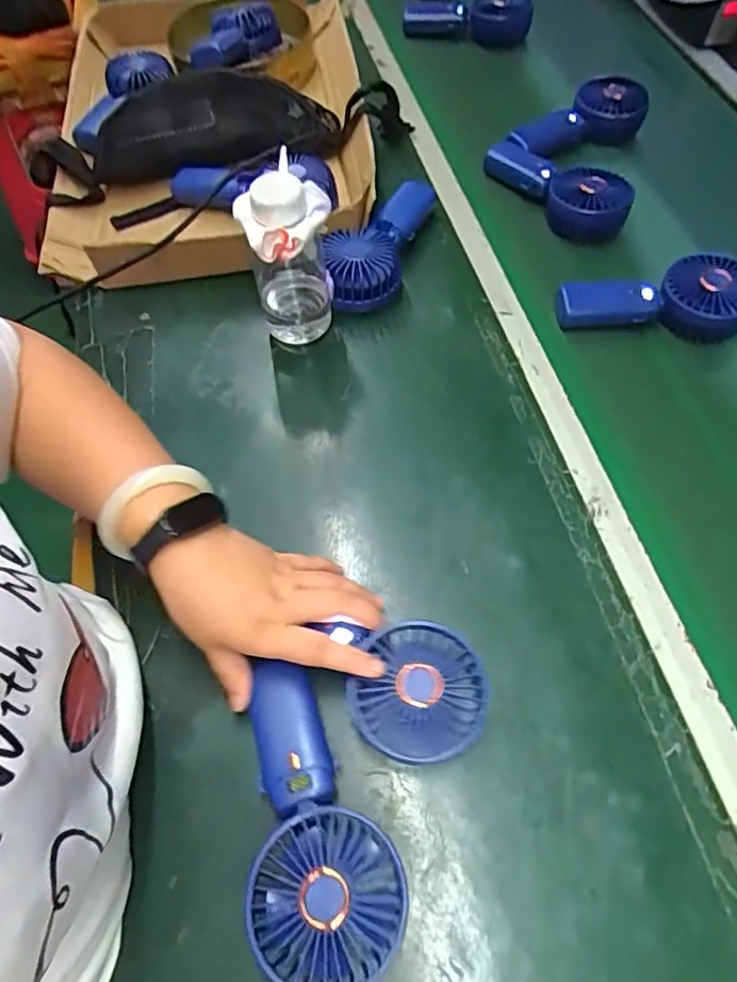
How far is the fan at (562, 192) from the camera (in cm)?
70.0
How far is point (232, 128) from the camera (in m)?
0.634
